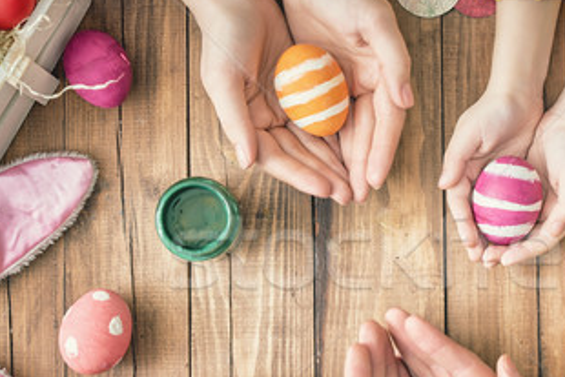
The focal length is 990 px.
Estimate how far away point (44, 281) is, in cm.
67.6
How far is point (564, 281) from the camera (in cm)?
67.1
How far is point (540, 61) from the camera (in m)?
0.655
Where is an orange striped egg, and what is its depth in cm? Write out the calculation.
Position in the image: (312, 90)
Opposite edges: (292, 46), (332, 133)
Size in pixels = √((332 - 292)² + (133 - 46)²) = 96 px
True size ≈ 6.0 cm
Depth = focal length × true size / size in pixels = 990 × 6.0 / 96 = 61.9 cm
